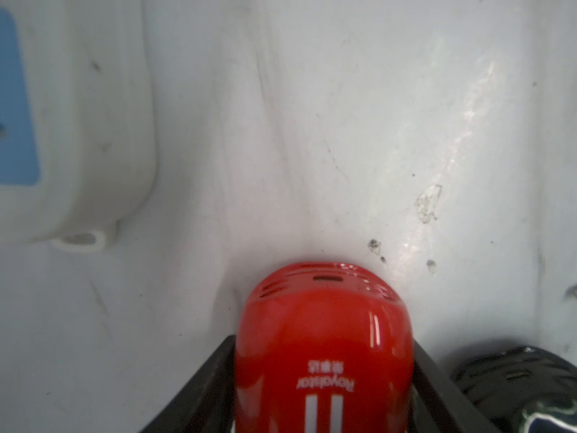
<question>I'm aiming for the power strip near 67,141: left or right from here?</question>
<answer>left</answer>
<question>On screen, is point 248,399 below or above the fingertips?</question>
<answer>below</answer>
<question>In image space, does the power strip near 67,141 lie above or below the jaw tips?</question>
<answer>above</answer>
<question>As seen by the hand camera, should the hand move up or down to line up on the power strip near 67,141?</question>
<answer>up</answer>
